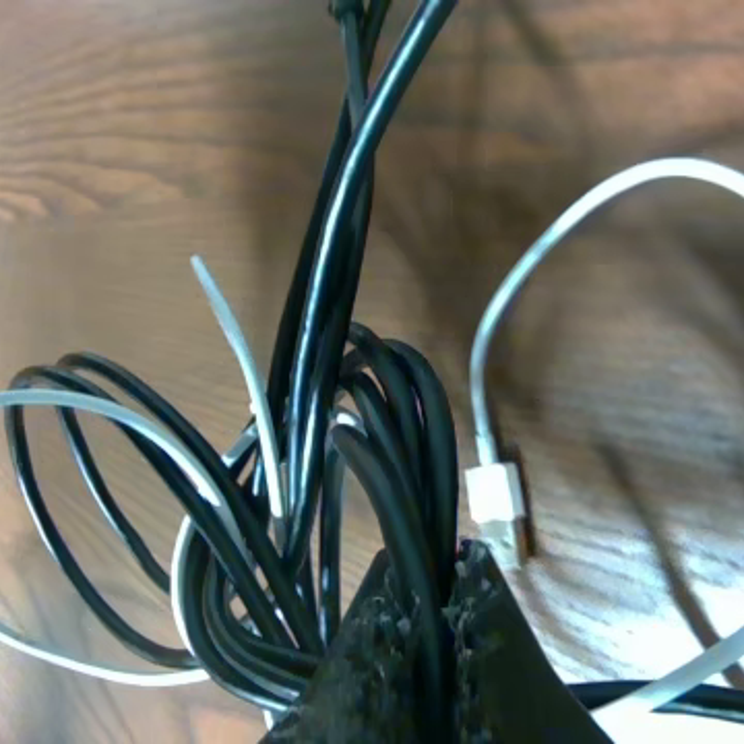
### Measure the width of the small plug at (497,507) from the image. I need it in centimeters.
Just about 1.4 cm.

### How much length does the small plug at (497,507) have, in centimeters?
About 2.6 cm, I think.

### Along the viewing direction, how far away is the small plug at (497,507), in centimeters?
Estimated at 17.1 cm.

